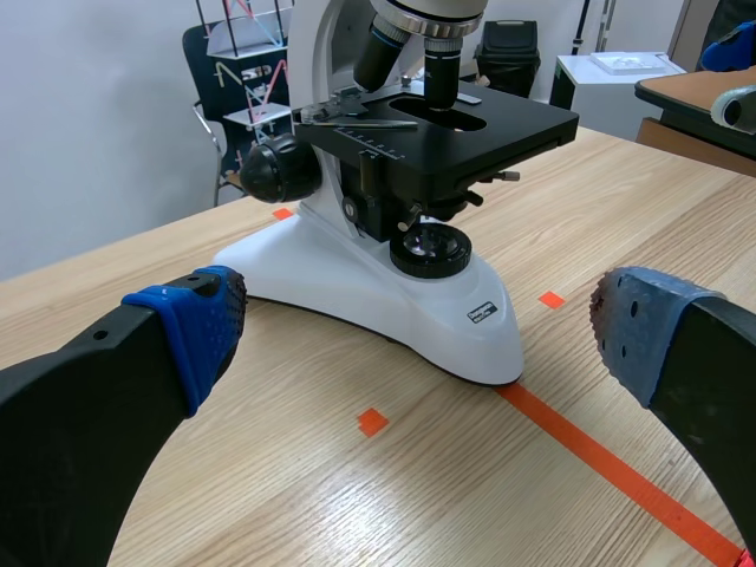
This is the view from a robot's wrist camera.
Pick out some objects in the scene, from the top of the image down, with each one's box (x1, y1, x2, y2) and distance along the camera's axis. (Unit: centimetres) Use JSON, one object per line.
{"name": "white and black microscope", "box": [215, 0, 578, 385], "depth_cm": 27.0}
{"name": "black trash bin", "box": [476, 20, 541, 98], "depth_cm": 206.1}
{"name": "black chair", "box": [182, 26, 292, 206], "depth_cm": 123.2}
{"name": "orange tape strip", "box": [539, 292, 565, 309], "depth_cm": 44.3}
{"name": "orange tape strip", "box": [496, 384, 742, 567], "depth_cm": 26.8}
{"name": "orange tape strip", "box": [358, 408, 389, 437], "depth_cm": 34.1}

